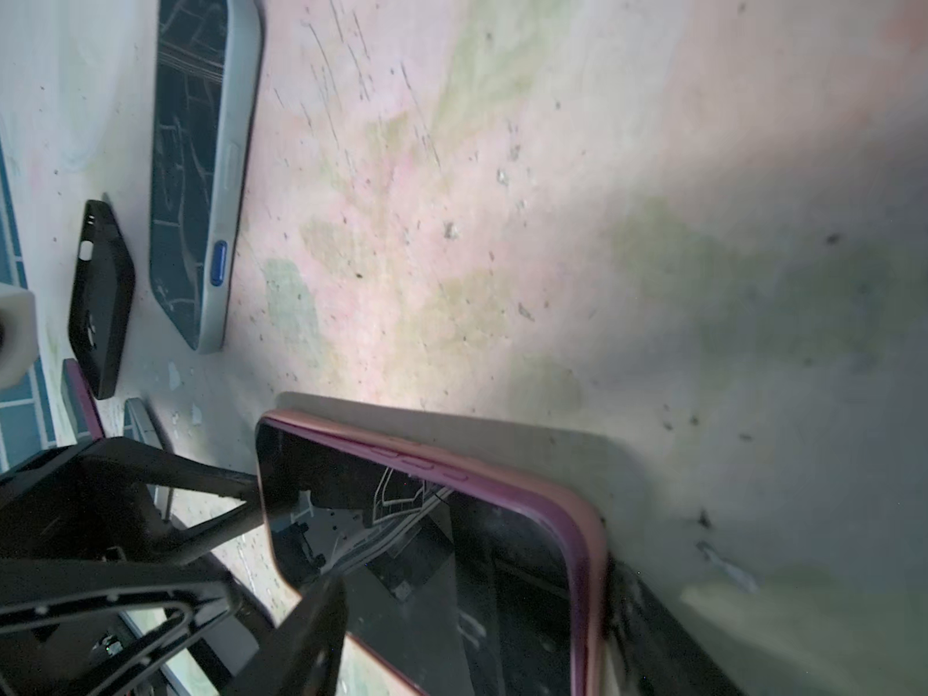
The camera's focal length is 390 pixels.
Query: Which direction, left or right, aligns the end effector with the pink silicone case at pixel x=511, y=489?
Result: Easy: right.
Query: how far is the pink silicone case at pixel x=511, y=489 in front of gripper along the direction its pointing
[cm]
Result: About 1.4 centimetres along the axis.
